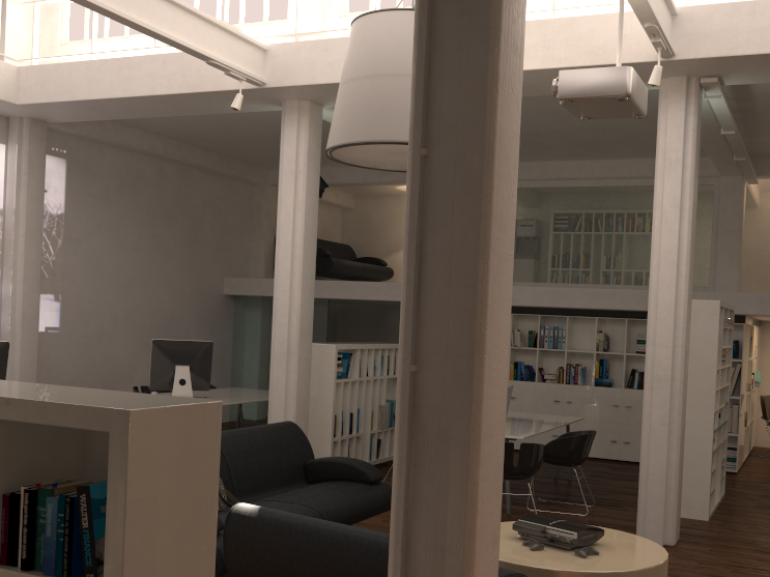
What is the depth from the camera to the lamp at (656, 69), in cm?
873.1
